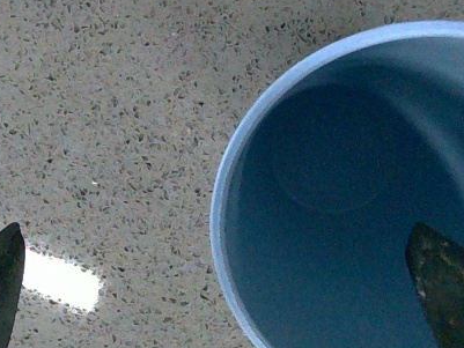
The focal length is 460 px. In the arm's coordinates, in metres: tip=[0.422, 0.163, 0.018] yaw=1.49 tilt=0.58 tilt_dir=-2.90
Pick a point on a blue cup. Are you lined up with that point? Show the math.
Blue cup: at (403, 126)
Going straight down, the gripper lands at: (207, 239)
Gap right in the picture ≈ 0.065 m
Gap up in the picture ≈ 0.031 m
Picture right, in the arm's axes = (cos(yaw), sin(yaw)) = (cos(1.49), sin(1.49)) = (0.081, 0.997)
Picture up, in the arm's axes = (-sin(yaw), cos(yaw)) = (-0.997, 0.081)
Move = gap right * picture right + gap up * picture up = 0.065 * (0.081, 0.997) + 0.031 * (-0.997, 0.081) = (-0.026, 0.067) m
New position = tip + move = (0.422, 0.163) + (-0.026, 0.067) = (0.396, 0.230) m
Distance to move = sqrt((-0.026)^2 + 0.067^2) = 0.072 m
Lined up (within 0.02 m)? 0.072 >= 0.02, so no
